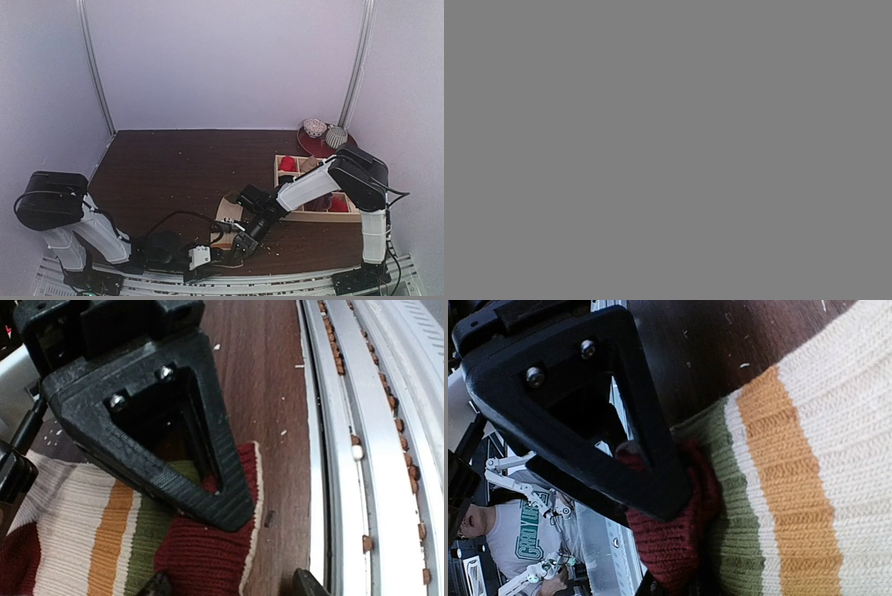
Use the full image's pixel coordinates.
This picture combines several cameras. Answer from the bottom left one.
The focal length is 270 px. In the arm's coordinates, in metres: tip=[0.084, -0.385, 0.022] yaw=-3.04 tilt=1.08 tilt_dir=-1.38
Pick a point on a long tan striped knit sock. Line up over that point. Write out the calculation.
Long tan striped knit sock: at (73, 542)
Where the gripper would land: (231, 582)
Gap right in the picture ≈ -0.088 m
Gap up in the picture ≈ 0.016 m
Picture right, in the arm's axes = (cos(yaw), sin(yaw)) = (cos(-3.04), sin(-3.04)) = (-0.995, -0.101)
Picture up, in the arm's axes = (-sin(yaw), cos(yaw)) = (0.101, -0.995)
Move = gap right × picture right + gap up × picture up = -0.088 × (-0.995, -0.101) + 0.016 × (0.101, -0.995) = (0.089, -0.007) m
Target = tip + move = (0.084, -0.385) + (0.089, -0.007) = (0.173, -0.392) m
Distance to move = √(0.089² + (-0.007)²) = 0.089 m
Lined up before the move (within 0.02 m)? 0.089 ≥ 0.02, so no
